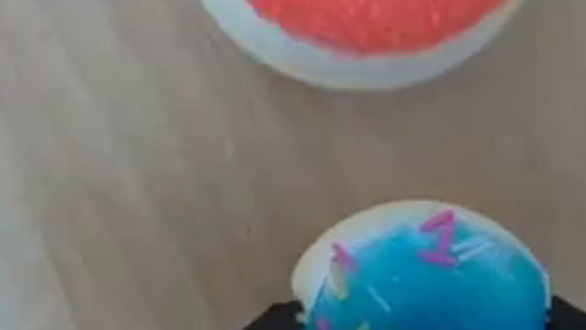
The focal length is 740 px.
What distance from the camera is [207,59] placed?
0.370 feet

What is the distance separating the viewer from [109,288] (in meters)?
0.12

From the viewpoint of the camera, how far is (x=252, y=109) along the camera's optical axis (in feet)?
0.37

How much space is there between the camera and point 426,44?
0.09 meters

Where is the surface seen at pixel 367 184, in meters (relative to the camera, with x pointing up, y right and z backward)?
(-0.003, 0.012, -0.115)

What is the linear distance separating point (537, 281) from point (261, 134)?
47 mm

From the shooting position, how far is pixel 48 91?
0.374 feet

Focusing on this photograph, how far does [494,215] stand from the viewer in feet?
0.38

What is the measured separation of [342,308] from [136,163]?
44 mm

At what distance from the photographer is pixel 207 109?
11.4 centimetres

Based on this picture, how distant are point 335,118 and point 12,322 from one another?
61mm

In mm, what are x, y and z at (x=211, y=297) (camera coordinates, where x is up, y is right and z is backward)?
(-21, -13, -118)

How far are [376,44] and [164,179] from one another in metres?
0.04

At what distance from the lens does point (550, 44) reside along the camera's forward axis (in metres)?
0.11

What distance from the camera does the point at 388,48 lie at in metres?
0.09

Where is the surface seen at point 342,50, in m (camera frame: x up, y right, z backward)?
(0.014, 0.006, -0.091)

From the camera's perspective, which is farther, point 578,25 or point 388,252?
point 578,25

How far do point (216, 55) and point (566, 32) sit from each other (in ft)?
0.18

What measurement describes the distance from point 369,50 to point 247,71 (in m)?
0.03

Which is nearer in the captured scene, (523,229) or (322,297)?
(322,297)

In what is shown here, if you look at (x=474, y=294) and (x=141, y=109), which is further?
(x=141, y=109)
